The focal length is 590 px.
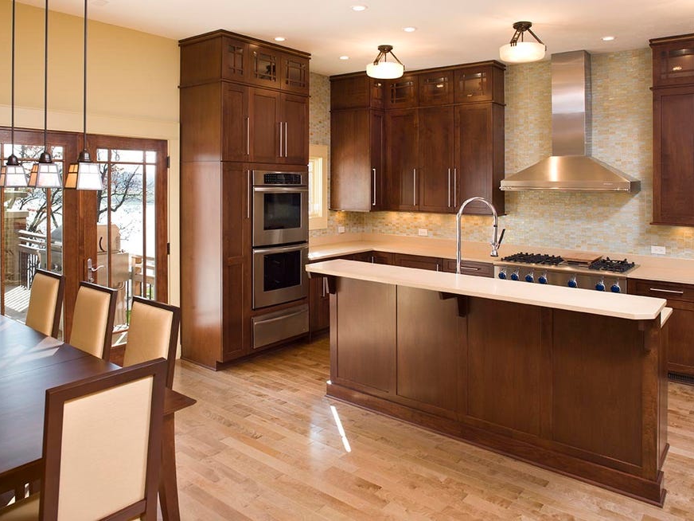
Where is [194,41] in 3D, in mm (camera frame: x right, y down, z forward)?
(-1296, -1864, 4965)

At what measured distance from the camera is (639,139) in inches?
211

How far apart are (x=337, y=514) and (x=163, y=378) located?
1333mm

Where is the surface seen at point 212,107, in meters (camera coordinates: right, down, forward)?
(-1.13, -1.28, 4.89)

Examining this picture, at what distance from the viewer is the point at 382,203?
666 cm

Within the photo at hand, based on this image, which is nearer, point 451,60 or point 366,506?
point 366,506

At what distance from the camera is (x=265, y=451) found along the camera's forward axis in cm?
349

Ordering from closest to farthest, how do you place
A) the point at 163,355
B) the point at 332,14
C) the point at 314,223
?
the point at 163,355 → the point at 332,14 → the point at 314,223

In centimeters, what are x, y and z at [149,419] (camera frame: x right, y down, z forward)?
(-65, 52, 192)

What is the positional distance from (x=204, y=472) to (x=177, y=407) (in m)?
1.15

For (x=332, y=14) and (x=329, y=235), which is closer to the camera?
(x=332, y=14)

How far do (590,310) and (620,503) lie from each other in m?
0.98

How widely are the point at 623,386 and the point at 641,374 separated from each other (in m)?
0.12

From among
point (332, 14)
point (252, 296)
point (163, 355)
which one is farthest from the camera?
point (252, 296)

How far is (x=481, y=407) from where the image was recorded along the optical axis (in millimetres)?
3581

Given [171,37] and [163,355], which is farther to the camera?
[171,37]

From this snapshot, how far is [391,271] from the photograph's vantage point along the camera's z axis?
4039mm

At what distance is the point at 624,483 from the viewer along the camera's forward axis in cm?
304

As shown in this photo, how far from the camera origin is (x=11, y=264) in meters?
4.15

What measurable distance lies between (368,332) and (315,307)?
2.02 metres

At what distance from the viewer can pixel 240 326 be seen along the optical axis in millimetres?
5145

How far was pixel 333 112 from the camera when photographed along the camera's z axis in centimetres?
668

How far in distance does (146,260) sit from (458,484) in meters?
3.25
